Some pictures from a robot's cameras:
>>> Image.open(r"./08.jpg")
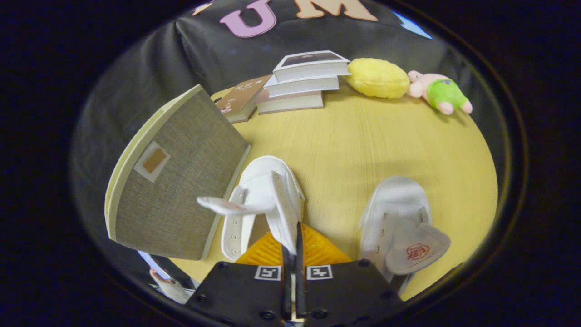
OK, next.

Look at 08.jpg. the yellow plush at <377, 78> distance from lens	22.5 cm
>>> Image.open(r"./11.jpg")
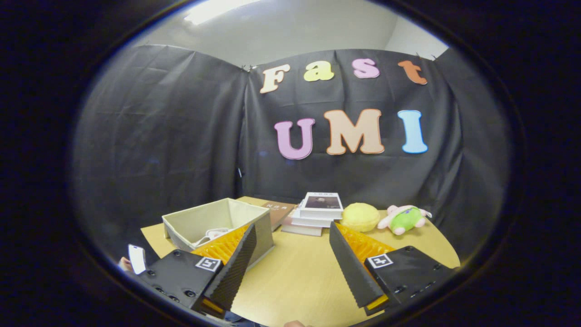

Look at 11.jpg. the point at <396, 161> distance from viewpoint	78.5 cm
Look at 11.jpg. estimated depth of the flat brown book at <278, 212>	67.2 cm
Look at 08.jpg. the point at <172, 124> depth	12.3 cm
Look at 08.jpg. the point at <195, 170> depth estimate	16.8 cm
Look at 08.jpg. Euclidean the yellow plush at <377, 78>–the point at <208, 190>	40.5 cm
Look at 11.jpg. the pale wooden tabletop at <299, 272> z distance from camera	30.5 cm
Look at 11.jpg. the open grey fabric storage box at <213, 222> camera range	41.7 cm
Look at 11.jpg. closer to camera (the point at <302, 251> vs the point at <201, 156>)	the point at <302, 251>
